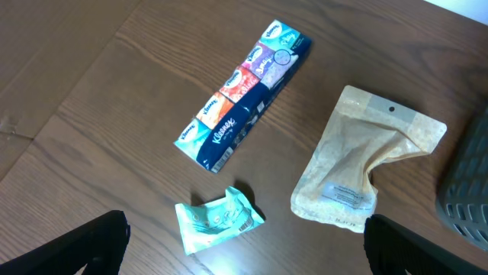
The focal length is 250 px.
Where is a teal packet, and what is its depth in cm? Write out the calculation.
Location: (212, 221)
Edge pixels: (180, 230), (251, 206)
Span in pixels = √((251 − 180)² + (230 − 206)²) = 75 px
True span ≈ 11.1 cm
Distance = focal length × true span / span in pixels = 250 × 11.1 / 75 = 37.0 cm
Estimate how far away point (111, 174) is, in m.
0.441
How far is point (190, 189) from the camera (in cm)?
42.0
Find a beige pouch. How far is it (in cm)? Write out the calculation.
Location: (378, 133)
Edge pixels: (337, 225), (397, 104)
Span in pixels = √((397 − 337)² + (225 − 104)²) = 135 px
True span ≈ 20.5 cm
Distance = focal length × true span / span in pixels = 250 × 20.5 / 135 = 38.0 cm
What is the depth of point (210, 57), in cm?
47.1
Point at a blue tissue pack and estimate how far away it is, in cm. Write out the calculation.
Location: (209, 143)
Edge pixels: (193, 160), (297, 30)
Span in pixels = √((297 − 193)² + (160 − 30)²) = 166 px
True span ≈ 26.6 cm
Distance = focal length × true span / span in pixels = 250 × 26.6 / 166 = 40.1 cm
